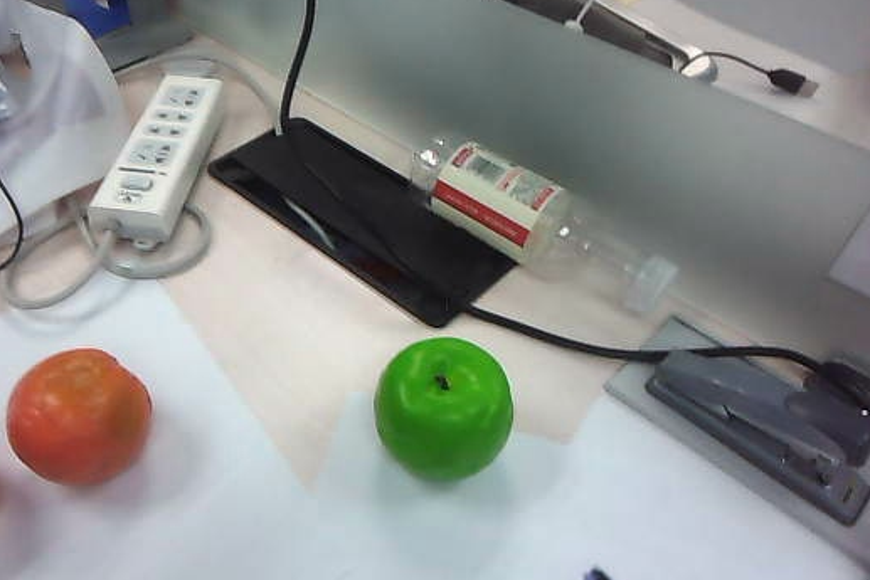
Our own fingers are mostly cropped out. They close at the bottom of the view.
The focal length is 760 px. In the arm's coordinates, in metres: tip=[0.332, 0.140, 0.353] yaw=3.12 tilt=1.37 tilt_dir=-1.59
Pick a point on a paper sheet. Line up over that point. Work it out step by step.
Paper sheet: at (133, 579)
Where the gripper would land: below the picture
Gap right in the picture ≈ -0.111 m
Gap up in the picture ≈ 0.149 m
Picture right, in the arm's axes = (cos(yaw), sin(yaw)) = (cos(3.12), sin(3.12)) = (-1.000, 0.022)
Picture up, in the arm's axes = (-sin(yaw), cos(yaw)) = (-0.022, -1.000)
Move = gap right × picture right + gap up × picture up = -0.111 × (-1.000, 0.022) + 0.149 × (-0.022, -1.000) = (0.108, -0.151) m
Target = tip + move = (0.332, 0.140) + (0.108, -0.151) = (0.440, -0.011) m
Distance to move = √(0.108² + (-0.151)²) = 0.186 m
Lined up already (within 0.02 m)? 0.186 ≥ 0.02, so no
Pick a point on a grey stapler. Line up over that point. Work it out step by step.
Grey stapler: at (810, 439)
Where the gripper would land: below the picture
Gap right in the picture ≈ 0.267 m
Gap up in the picture ≈ 0.220 m
Picture right, in the arm's axes = (cos(yaw), sin(yaw)) = (cos(3.12), sin(3.12)) = (-1.000, 0.022)
Picture up, in the arm's axes = (-sin(yaw), cos(yaw)) = (-0.022, -1.000)
Move = gap right × picture right + gap up × picture up = 0.267 × (-1.000, 0.022) + 0.220 × (-0.022, -1.000) = (-0.272, -0.214) m
Target = tip + move = (0.332, 0.140) + (-0.272, -0.214) = (0.060, -0.074) m
Distance to move = √((-0.272)² + (-0.214)²) = 0.346 m
Lined up already (within 0.02 m)? 0.346 ≥ 0.02, so no
